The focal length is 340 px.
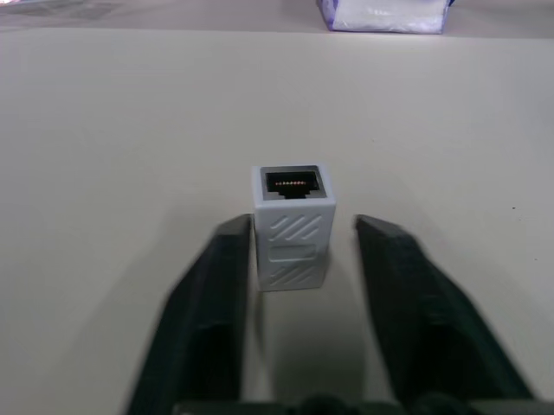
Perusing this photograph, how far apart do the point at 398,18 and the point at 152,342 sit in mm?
298

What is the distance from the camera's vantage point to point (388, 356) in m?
0.076

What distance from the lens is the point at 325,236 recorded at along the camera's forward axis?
0.097 m

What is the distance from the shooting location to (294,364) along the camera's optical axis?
0.290 feet

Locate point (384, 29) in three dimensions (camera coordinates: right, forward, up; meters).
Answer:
(0.089, 0.278, 0.149)

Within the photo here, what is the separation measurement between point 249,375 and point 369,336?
0.112 feet

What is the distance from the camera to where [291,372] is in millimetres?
87

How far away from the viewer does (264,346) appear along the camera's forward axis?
93 mm

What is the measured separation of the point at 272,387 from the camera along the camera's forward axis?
0.276 ft

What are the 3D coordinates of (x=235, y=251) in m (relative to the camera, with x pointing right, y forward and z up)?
(-0.009, 0.080, -0.010)

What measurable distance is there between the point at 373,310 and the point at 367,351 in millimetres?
14

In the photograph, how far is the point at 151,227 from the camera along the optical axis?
0.116 metres

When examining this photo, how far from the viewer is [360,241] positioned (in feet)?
0.321

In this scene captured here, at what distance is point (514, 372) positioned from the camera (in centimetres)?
6.2

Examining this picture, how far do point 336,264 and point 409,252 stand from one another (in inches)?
1.44

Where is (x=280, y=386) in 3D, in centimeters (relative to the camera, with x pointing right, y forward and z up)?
(0.1, 8.4, -4.4)

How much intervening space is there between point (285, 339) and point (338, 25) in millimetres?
264

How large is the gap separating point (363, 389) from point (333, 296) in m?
0.028
